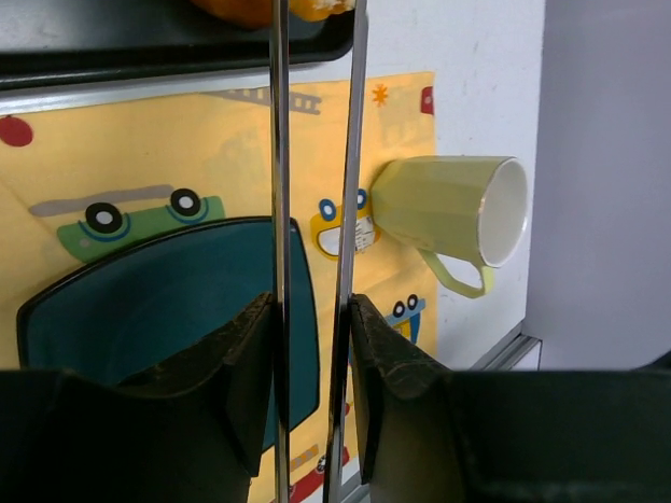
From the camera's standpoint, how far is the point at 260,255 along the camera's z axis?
0.916ft

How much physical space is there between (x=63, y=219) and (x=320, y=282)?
7.58 inches

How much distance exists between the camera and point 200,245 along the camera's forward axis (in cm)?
25.0

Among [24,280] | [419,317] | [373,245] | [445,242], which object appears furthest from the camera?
[419,317]

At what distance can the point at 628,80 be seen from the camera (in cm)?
54.5

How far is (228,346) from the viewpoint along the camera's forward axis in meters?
0.096

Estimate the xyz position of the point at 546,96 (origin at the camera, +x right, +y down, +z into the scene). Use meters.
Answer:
(0.307, -0.226, 0.617)

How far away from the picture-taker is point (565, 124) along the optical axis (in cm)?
61.2

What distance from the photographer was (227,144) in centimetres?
26.9

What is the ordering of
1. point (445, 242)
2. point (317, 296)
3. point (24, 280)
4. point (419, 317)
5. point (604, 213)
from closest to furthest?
1. point (24, 280)
2. point (445, 242)
3. point (317, 296)
4. point (419, 317)
5. point (604, 213)

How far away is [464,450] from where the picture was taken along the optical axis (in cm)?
3.1

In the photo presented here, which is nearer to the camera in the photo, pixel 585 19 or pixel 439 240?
pixel 439 240

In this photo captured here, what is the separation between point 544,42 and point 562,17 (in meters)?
0.038

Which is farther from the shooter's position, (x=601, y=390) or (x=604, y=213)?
(x=604, y=213)

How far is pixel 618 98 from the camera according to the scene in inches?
21.96

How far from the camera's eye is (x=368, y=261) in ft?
1.275

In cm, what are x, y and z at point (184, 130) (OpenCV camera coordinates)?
(-8.9, -7.1, 24.8)

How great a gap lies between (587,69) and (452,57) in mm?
279

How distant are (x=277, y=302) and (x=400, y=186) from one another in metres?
0.231

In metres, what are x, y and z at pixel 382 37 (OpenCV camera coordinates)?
(0.039, -0.175, 0.345)

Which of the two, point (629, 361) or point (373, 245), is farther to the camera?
point (629, 361)

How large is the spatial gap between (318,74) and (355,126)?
20.0 cm

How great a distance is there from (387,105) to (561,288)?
503 mm
